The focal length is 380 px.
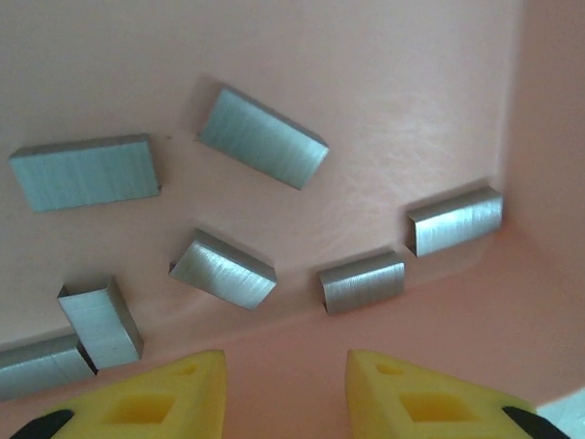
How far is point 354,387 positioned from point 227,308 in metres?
0.041

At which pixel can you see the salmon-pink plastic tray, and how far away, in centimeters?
(415, 79), 8.9 centimeters

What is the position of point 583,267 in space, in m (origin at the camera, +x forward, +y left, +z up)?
(0.092, -0.070, -0.012)

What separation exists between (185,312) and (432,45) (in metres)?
0.091

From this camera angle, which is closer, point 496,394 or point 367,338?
point 496,394

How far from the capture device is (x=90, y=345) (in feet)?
0.316

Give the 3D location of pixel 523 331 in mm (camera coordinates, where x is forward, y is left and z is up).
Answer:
(99, -60, -29)

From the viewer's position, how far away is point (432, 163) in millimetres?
100

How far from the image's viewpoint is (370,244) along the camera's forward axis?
10.7 cm

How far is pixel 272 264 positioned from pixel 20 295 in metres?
0.063

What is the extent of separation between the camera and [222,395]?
8.5 centimetres

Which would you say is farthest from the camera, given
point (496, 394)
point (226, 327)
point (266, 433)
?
point (226, 327)

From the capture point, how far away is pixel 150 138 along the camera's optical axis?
0.082 metres

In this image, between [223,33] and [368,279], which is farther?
[368,279]

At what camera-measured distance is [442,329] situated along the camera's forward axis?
0.104 m

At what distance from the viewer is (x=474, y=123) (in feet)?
0.320

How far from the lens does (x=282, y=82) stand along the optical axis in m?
0.083

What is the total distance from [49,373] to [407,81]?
0.118m
